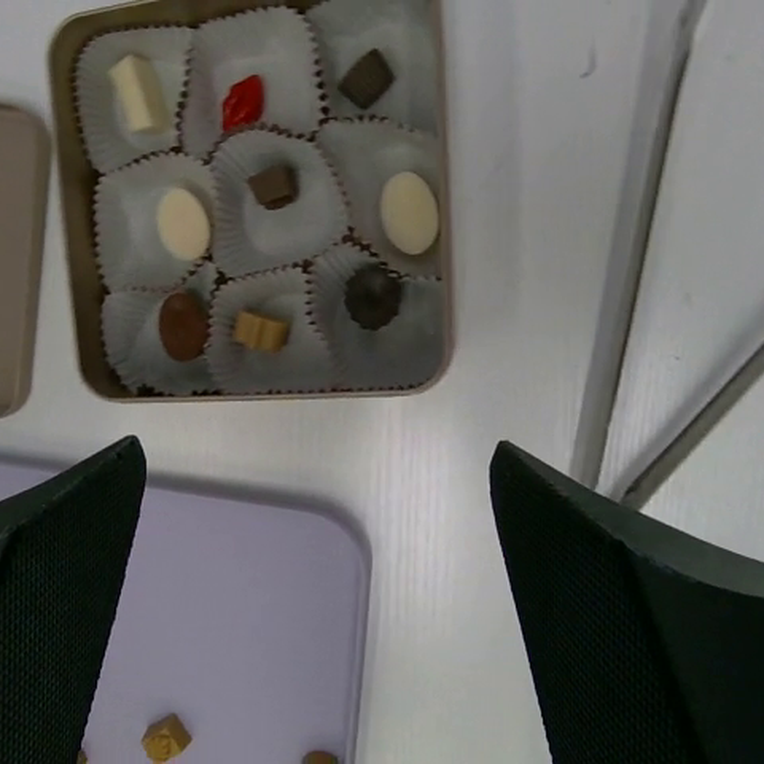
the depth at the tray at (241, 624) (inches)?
14.4 inches.
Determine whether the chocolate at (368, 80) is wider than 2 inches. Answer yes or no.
no
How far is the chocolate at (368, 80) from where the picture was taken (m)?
It's about 0.300 metres away.
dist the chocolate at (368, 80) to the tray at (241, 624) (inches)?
It's about 12.0 inches.
